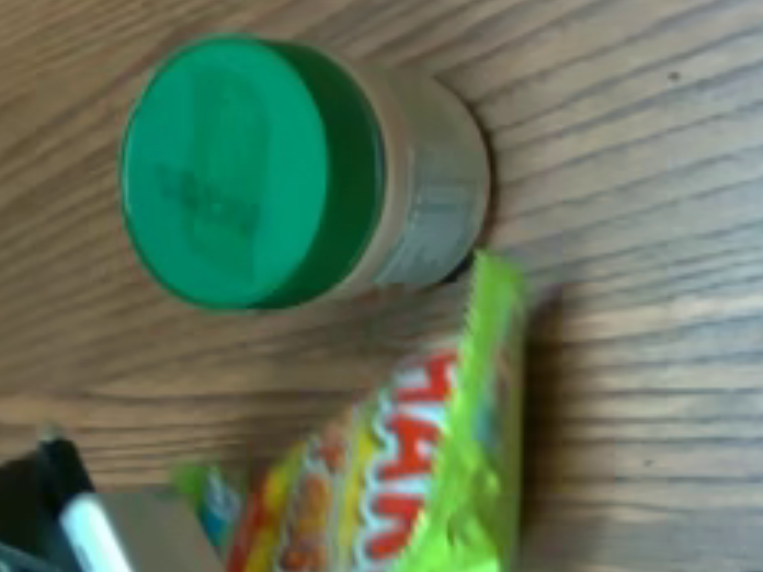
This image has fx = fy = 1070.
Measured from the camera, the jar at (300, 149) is 23.9 cm away.
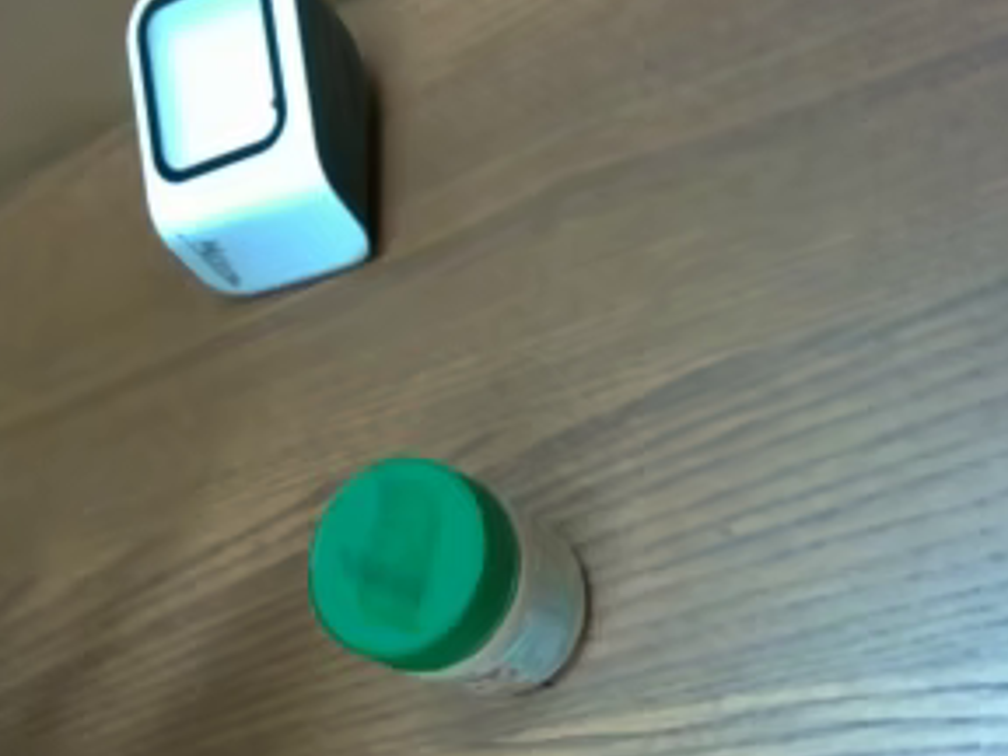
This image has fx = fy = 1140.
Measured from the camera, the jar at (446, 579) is 34.3 cm away.
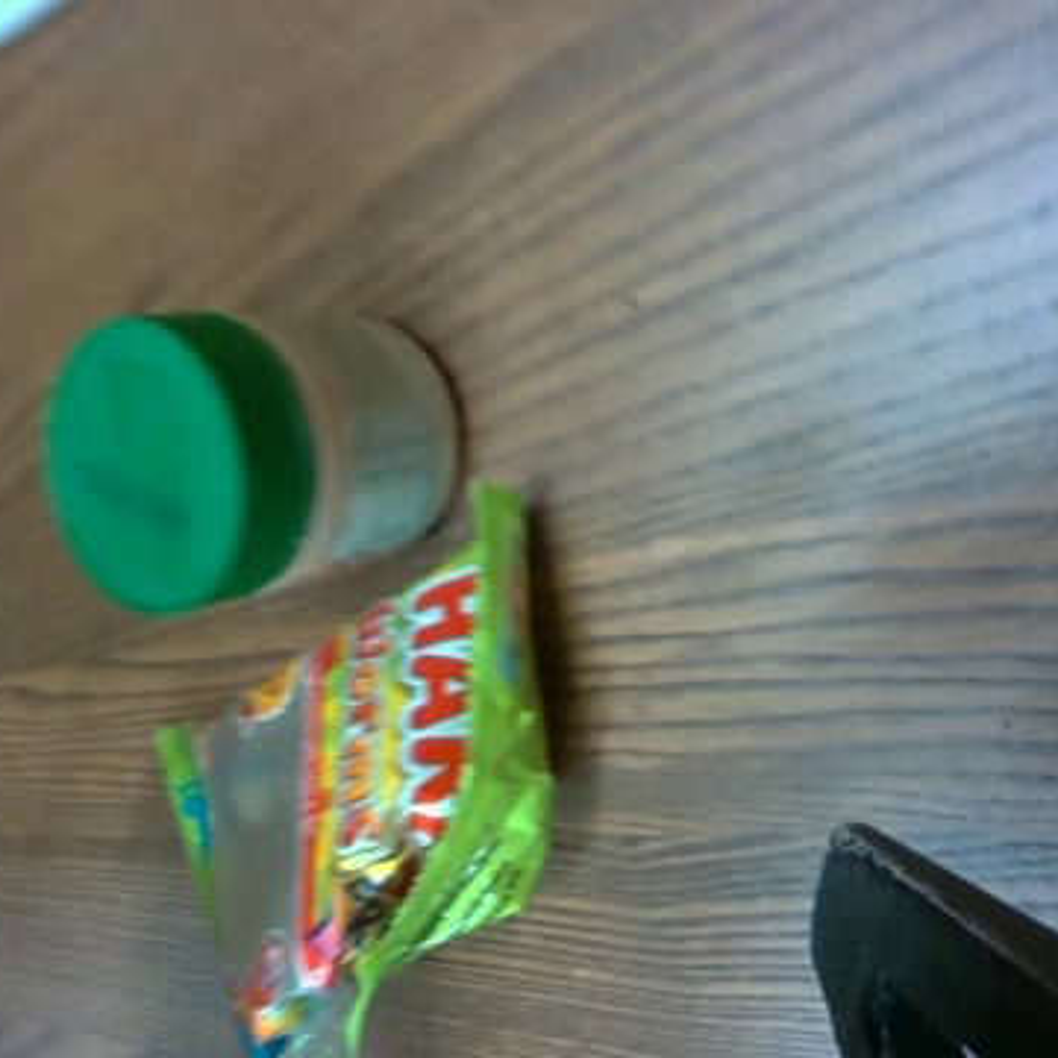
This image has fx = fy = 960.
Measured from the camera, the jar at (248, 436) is 19.1 cm away.
